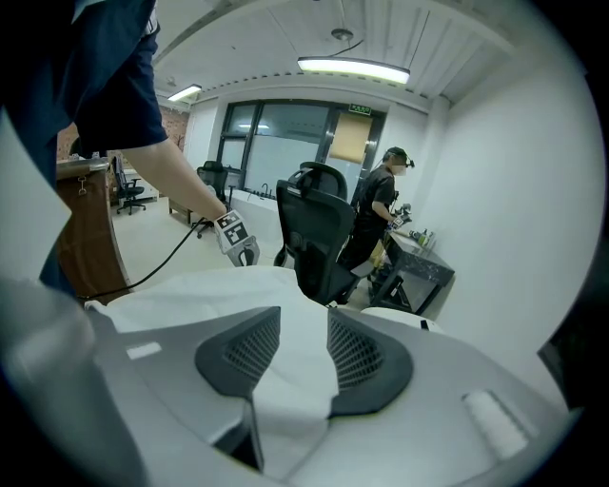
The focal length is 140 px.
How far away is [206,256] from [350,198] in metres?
2.427

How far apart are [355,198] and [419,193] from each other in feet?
3.538

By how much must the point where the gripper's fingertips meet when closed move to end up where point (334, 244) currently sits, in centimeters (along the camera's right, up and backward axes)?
(12.6, 2.2, -47.0)

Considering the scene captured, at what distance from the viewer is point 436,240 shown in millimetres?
1161

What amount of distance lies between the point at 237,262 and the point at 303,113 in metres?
3.085

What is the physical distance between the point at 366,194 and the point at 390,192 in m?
0.209

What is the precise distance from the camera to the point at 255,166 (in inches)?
113.95

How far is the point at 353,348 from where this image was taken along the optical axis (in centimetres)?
7.6

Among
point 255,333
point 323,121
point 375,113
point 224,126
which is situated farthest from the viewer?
point 224,126

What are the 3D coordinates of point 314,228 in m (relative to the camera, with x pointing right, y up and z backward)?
(0.044, 0.040, -0.666)

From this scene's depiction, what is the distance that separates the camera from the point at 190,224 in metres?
2.155

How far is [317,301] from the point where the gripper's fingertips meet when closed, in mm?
704

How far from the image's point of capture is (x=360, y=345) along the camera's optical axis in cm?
7.1

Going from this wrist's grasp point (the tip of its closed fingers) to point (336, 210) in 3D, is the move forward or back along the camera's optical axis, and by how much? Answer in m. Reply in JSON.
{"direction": "forward", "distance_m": 0.397}

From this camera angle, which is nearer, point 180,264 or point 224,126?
point 180,264

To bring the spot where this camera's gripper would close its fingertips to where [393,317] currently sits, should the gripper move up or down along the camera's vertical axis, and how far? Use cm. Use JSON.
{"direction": "down", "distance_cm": 46.7}

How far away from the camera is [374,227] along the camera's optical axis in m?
1.239

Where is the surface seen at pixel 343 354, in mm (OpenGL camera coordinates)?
(27, -84, -85)

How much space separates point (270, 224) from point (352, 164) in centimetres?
175.2

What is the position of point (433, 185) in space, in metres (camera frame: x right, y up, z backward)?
(1.642, 0.670, -1.420)

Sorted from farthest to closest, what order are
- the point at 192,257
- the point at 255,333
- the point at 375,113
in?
the point at 375,113
the point at 192,257
the point at 255,333

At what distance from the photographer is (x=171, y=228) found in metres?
1.838

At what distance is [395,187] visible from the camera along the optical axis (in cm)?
184.6

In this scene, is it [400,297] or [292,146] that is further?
[292,146]

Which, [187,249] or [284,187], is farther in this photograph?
[187,249]

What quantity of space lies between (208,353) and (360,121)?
3.034m

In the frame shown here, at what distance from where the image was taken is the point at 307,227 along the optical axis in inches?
28.14
